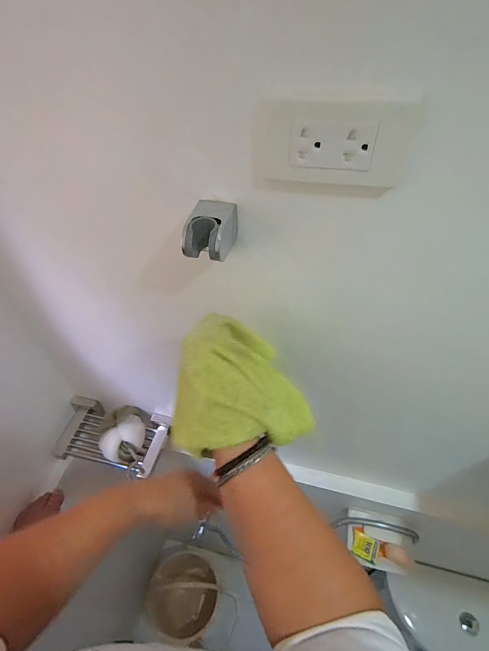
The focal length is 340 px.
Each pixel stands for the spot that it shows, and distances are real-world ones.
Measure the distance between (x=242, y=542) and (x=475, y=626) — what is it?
102.1 centimetres

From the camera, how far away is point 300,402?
15.82 inches

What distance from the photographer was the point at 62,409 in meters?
0.750

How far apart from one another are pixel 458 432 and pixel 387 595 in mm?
594

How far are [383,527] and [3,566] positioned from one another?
75.7 cm

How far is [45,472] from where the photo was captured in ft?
2.472

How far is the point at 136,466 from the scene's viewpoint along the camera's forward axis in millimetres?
705

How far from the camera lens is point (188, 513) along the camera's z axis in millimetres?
384

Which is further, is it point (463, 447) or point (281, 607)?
point (463, 447)

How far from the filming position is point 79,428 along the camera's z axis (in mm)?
774

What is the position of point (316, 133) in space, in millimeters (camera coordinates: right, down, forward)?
(60, -160, 284)

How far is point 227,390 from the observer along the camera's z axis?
29.4 cm

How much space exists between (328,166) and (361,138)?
0.109 feet

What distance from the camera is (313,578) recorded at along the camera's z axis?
0.269 m

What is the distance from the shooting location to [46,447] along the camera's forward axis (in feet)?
2.412

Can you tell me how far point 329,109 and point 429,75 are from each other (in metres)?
0.070

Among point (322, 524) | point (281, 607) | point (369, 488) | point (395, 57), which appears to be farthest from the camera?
point (369, 488)

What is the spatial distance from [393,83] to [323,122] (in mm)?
54

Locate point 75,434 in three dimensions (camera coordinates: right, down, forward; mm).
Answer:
(-379, 243, 765)

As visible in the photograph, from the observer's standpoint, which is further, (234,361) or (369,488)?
(369,488)

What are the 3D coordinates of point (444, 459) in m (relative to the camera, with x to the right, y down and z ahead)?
(0.427, 0.286, 0.729)

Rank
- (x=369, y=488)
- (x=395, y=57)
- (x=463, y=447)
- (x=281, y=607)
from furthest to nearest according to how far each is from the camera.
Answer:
1. (x=369, y=488)
2. (x=463, y=447)
3. (x=281, y=607)
4. (x=395, y=57)
